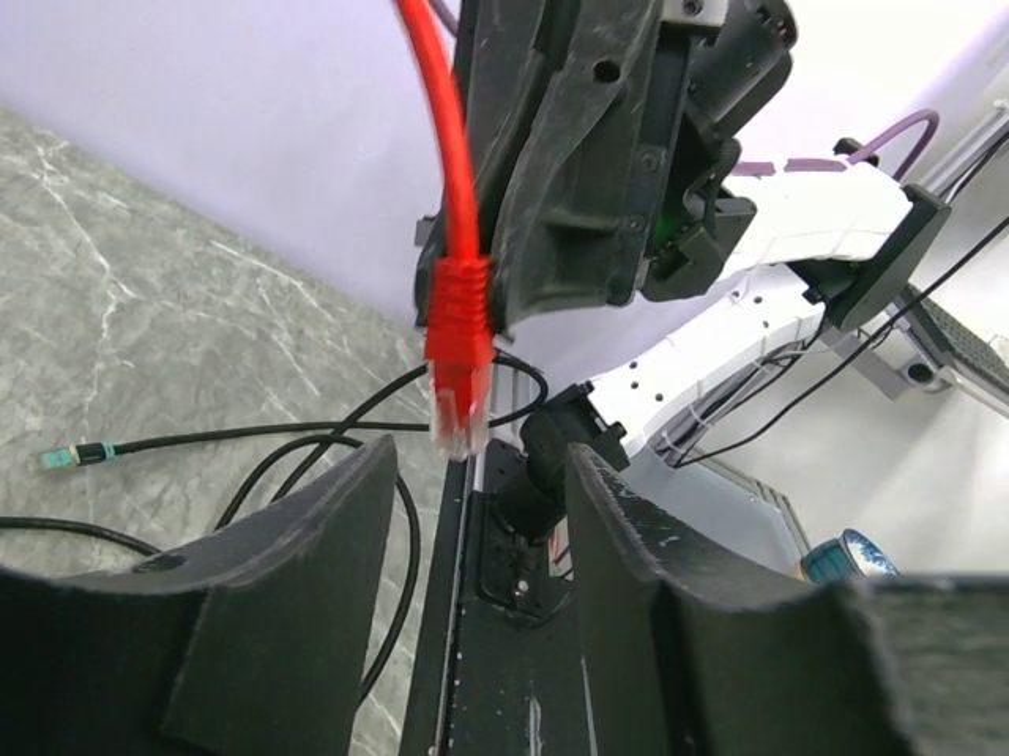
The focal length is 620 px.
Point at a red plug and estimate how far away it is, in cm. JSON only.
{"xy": [461, 339], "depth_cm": 12.5}
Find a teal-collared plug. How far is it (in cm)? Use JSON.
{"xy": [96, 452], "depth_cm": 39.1}
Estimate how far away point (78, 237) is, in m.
0.545
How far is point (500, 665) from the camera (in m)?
0.462
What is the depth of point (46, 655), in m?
0.042
